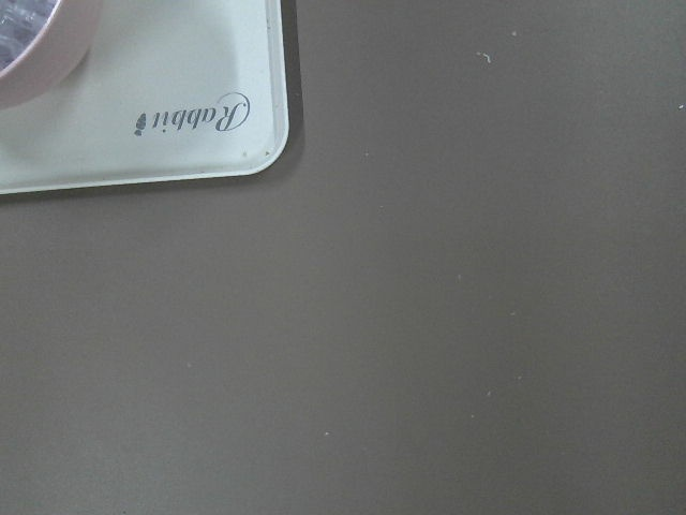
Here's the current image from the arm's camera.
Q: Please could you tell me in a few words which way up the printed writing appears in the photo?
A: It appears upside down.
Q: Depth to the white tray at (161, 107), please. Round it.
A: It's roughly 37 centimetres from the lens.
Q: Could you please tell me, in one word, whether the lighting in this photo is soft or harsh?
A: Soft
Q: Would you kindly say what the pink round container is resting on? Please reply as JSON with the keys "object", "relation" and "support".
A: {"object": "pink round container", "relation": "on", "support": "white tray"}
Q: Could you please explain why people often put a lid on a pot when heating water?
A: A lid traps heat and steam, so the water boils faster.
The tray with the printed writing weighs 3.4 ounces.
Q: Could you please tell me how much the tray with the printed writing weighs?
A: The tray weighs 3.4 ounces.
